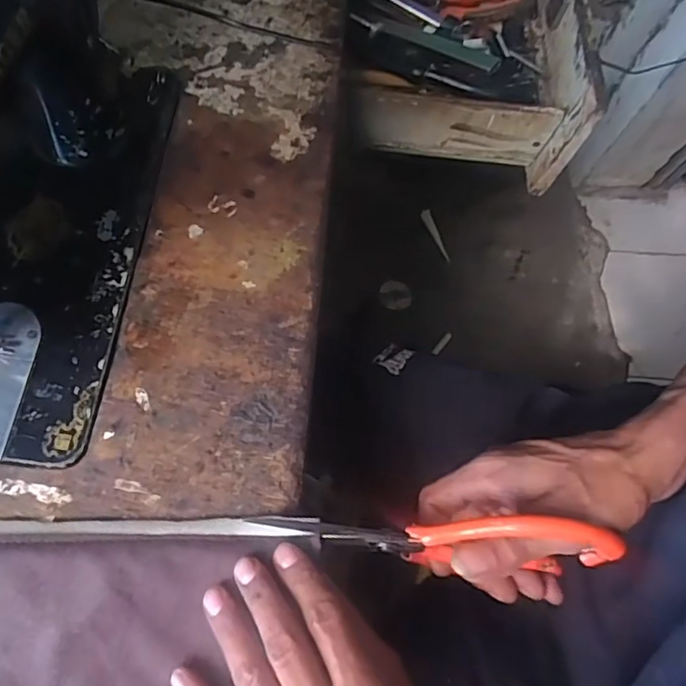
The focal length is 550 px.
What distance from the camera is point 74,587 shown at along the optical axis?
0.332 metres

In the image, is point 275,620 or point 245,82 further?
point 245,82

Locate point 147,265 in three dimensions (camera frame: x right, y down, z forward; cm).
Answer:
(-15.9, -6.4, 42.1)

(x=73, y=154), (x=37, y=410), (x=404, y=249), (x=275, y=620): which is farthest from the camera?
(x=404, y=249)

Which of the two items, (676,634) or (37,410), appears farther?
(37,410)

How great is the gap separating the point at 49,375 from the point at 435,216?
3.516ft

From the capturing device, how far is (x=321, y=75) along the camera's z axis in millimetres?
501

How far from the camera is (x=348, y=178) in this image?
3.965 ft

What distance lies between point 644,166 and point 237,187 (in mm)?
1235

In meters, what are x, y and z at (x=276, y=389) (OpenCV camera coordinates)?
(-0.050, 0.031, 0.395)

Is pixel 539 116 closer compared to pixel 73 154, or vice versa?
pixel 73 154

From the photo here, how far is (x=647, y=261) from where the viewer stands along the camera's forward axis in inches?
53.12

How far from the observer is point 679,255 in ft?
4.458

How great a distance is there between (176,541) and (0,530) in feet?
0.384

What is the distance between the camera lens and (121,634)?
328mm

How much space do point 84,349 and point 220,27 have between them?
0.348 meters

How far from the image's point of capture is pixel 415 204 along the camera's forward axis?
1.297m

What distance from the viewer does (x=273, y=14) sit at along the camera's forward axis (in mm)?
521

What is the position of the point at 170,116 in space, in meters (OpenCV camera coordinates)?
(-0.163, -0.214, 0.477)

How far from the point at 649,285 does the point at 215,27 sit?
3.766ft

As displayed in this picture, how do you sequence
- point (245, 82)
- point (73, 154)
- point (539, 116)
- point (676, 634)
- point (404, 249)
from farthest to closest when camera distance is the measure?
point (404, 249) → point (539, 116) → point (245, 82) → point (73, 154) → point (676, 634)

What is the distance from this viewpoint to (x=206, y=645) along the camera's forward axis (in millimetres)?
331

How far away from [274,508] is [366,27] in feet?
1.836
